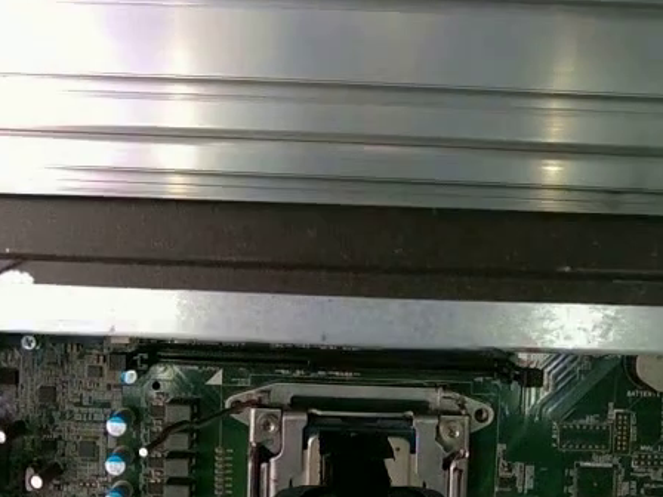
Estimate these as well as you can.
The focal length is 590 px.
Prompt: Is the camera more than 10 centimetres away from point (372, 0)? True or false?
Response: true

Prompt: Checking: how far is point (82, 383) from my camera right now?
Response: 22.7 centimetres

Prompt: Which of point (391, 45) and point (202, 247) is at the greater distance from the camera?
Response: point (391, 45)

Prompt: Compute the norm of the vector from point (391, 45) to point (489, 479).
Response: 17.9 centimetres

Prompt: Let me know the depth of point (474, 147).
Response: 24.6 centimetres

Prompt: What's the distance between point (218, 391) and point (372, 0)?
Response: 17.2 centimetres

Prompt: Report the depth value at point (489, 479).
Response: 23.0 centimetres

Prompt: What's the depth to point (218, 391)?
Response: 22.8 centimetres

